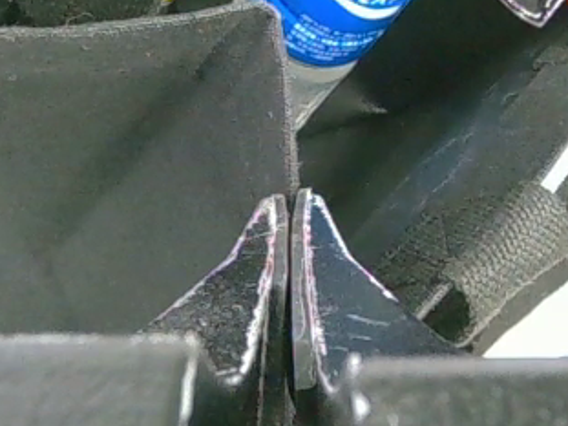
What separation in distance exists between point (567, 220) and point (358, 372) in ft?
0.632

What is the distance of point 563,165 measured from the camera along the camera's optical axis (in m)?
0.216

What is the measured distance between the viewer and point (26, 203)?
0.245 m

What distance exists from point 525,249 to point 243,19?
11.1cm

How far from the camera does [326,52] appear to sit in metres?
0.275

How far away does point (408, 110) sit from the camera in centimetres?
34.8

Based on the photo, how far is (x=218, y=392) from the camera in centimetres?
4.4

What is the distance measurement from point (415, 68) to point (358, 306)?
274 millimetres

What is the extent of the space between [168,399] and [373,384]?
0.39 inches

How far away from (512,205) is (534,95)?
0.162ft

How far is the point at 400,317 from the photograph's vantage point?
0.086m

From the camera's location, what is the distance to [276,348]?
0.076 metres

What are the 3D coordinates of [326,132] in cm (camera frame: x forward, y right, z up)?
(40.9, 2.4, 4.7)

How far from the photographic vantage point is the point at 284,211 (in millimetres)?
133

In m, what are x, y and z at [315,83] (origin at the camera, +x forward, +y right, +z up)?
(0.297, 0.013, 0.055)

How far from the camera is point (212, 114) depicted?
176 millimetres

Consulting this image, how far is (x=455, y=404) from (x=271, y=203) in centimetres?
10.3

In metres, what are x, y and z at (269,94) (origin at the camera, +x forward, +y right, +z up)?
(0.153, -0.003, 0.026)
